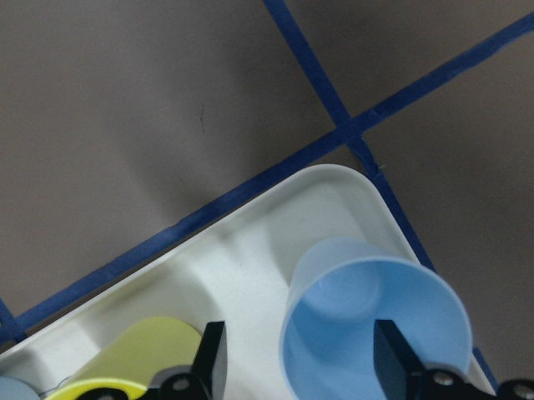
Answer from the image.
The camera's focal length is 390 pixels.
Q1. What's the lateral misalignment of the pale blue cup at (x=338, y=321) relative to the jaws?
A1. 1.1 inches right.

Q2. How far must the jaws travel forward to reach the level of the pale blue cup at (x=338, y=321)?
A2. Around 2.5 inches.

